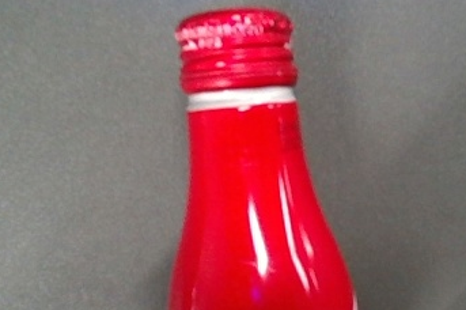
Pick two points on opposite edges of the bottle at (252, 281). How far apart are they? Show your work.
Real span ≈ 4.4 cm
Endpoints: (172, 283), (351, 280)
Span in the image = √((351 - 172)² + (283 - 280)²) = 179 px
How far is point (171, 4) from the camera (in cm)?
14.2
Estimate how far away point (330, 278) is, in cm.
12.5
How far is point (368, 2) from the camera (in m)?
0.15
